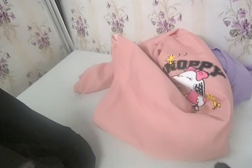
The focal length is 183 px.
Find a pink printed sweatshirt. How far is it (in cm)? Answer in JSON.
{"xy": [154, 126], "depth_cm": 37.9}
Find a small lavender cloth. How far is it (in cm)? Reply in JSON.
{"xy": [235, 80], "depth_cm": 44.0}
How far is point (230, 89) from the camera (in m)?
0.364
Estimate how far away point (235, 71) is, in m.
0.445
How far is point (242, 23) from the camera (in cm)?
50.9
